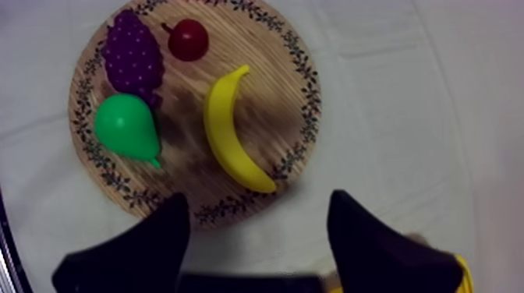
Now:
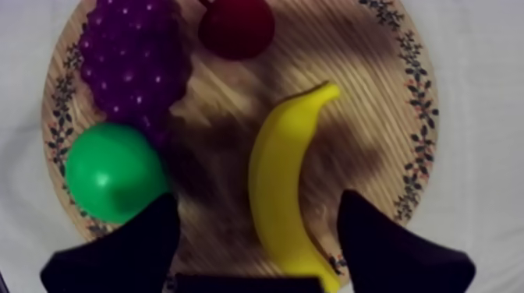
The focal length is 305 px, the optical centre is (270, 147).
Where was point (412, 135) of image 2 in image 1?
[302, 89]
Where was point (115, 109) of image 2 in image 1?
[127, 83]
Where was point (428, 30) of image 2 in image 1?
[304, 30]
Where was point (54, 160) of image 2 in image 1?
[78, 132]
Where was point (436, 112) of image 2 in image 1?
[315, 73]
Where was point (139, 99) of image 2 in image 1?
[140, 77]
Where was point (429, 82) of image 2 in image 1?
[306, 56]
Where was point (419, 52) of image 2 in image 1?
[297, 41]
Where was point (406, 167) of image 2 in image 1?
[303, 109]
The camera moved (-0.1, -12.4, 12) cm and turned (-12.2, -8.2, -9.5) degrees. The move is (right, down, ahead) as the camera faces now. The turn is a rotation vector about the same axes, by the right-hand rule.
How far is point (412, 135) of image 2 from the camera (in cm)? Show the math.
Match in image 1: (302, 89)
Lens distortion: too large to triangulate
Depth ≈ 21.0 cm
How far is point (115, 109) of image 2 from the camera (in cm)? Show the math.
Match in image 1: (127, 83)
Lens distortion: too large to triangulate
Depth ≈ 15.6 cm
